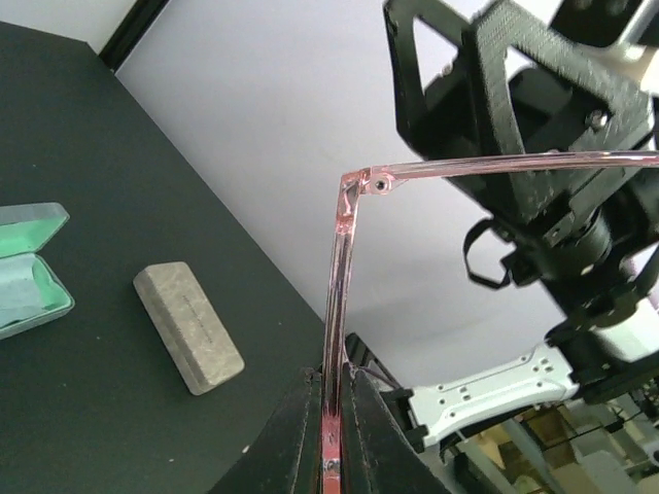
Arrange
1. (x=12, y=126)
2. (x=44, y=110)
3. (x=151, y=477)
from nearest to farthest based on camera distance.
(x=151, y=477)
(x=12, y=126)
(x=44, y=110)

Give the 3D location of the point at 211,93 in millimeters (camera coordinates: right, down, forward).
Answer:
(-227, -299, 764)

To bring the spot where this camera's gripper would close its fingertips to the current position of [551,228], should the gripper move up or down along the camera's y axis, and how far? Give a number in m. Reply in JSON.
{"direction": "up", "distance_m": 0.042}

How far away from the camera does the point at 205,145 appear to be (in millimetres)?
795

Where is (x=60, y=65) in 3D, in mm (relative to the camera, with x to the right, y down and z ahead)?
(-424, -289, 624)

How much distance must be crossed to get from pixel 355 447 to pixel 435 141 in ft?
0.609

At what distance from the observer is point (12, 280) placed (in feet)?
1.215

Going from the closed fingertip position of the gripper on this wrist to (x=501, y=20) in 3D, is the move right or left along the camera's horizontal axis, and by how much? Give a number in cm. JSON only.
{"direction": "right", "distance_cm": 5.5}

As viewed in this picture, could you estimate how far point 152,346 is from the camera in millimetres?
451

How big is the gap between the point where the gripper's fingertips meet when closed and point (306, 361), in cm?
58.1

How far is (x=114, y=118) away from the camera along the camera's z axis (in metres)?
0.649

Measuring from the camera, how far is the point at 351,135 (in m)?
0.729

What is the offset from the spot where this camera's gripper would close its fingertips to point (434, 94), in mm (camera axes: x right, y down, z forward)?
(53, -115, 115)

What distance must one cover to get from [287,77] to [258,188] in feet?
0.698

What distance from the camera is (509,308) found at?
74.8 centimetres

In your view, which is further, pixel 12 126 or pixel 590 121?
pixel 12 126

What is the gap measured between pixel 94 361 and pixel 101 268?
0.117 meters

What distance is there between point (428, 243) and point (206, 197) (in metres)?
0.414

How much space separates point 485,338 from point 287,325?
0.387 meters

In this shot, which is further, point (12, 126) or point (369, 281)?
point (369, 281)

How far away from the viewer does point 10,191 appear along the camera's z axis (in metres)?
0.429

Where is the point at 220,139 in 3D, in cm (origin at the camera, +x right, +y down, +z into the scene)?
(-21.4, -21.5, 78.4)

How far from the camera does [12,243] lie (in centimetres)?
35.3

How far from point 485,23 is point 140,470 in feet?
1.389

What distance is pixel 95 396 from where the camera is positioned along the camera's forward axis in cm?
37.0

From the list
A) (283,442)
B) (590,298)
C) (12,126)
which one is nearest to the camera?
(283,442)

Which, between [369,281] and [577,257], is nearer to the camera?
[577,257]
